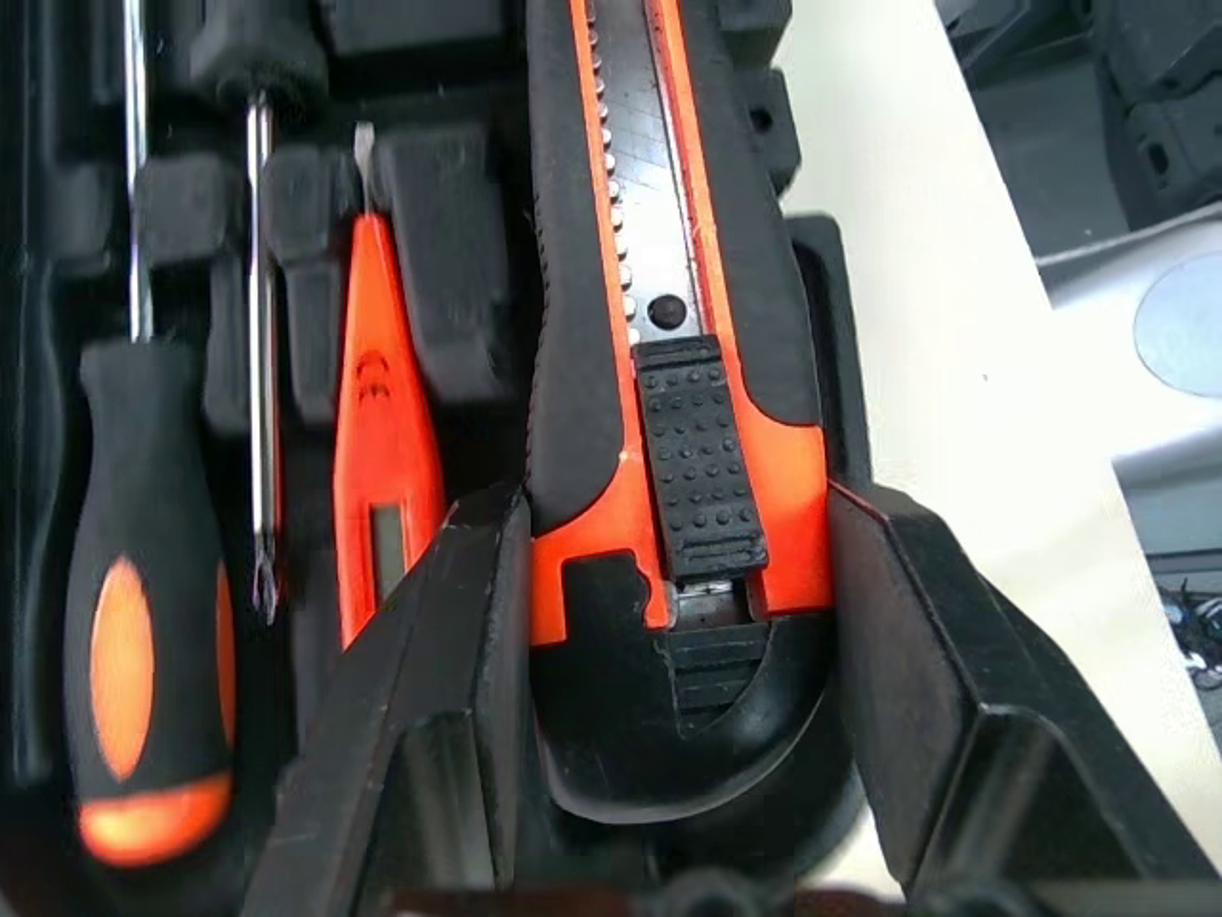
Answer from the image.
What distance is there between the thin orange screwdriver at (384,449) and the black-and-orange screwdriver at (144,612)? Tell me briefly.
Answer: My estimate is 0.042 metres.
